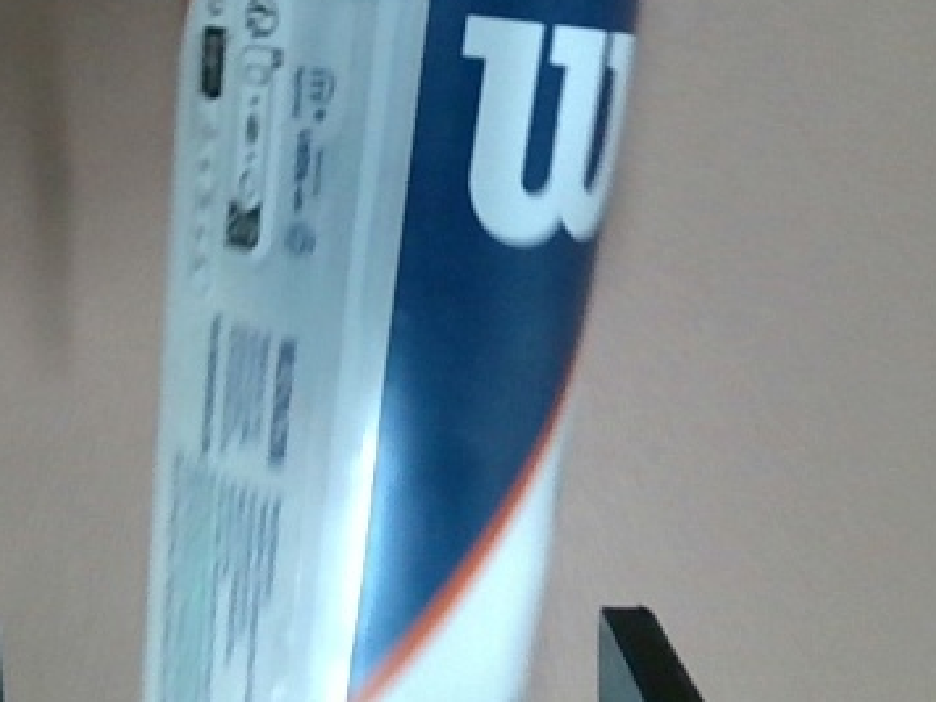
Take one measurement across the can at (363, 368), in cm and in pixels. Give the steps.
Real span ≈ 6.8 cm
Endpoints: (163, 354), (569, 383)
Span in pixels = sqrt((569 - 163)^2 + (383 - 354)^2) = 407 px
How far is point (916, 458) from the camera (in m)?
0.218
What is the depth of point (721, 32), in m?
0.196
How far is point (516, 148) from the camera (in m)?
0.150
